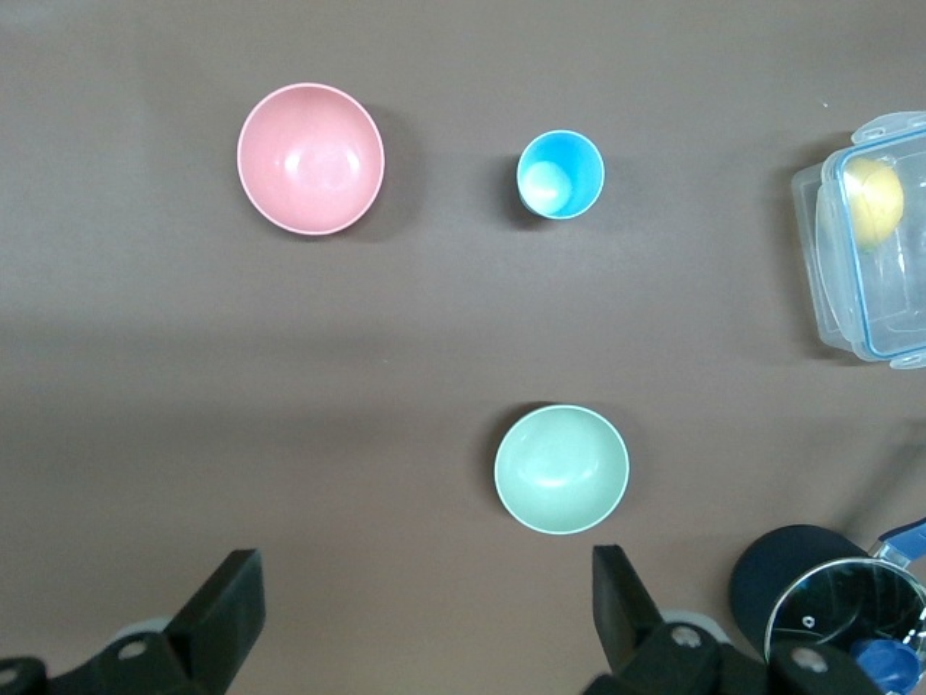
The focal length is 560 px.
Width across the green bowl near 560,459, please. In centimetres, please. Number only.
13.9

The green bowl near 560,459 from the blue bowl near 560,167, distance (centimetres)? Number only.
30.5

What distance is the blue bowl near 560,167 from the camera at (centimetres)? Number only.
55.6

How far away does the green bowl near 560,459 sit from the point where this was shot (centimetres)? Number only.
60.8

